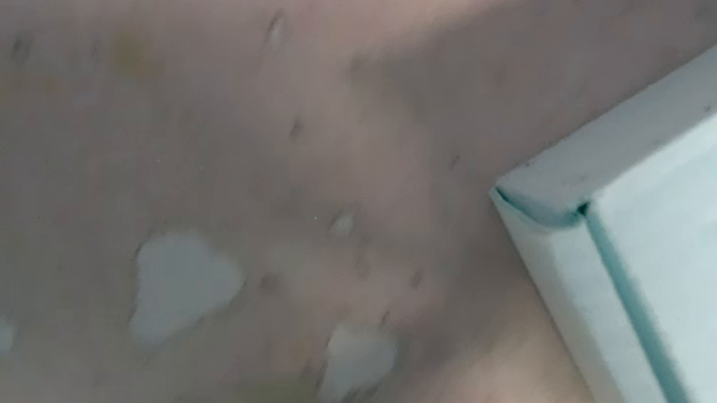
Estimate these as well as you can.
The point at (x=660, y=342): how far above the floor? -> Its height is 4.2 centimeters.
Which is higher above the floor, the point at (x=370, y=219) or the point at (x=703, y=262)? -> It's the point at (x=703, y=262).
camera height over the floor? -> The camera is at 12.6 centimeters.
